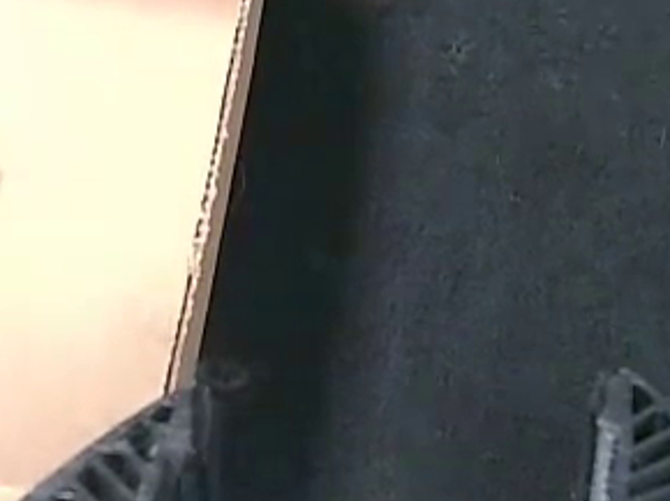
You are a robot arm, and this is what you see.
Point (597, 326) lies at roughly 0.222 m from the camera.
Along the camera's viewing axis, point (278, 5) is 0.250 m out.
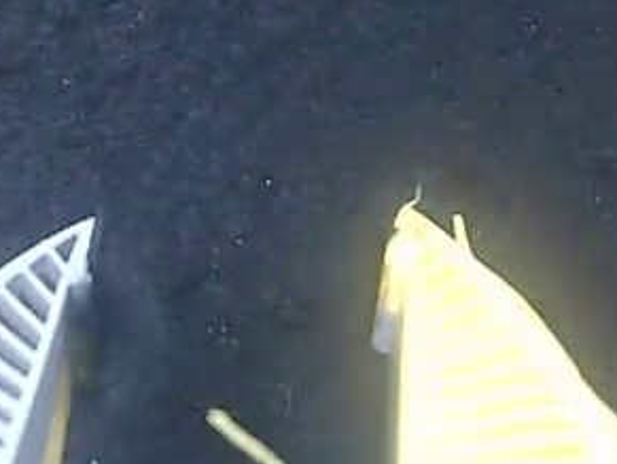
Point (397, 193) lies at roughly 0.197 m from the camera.
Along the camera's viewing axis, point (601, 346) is 0.200 m out.
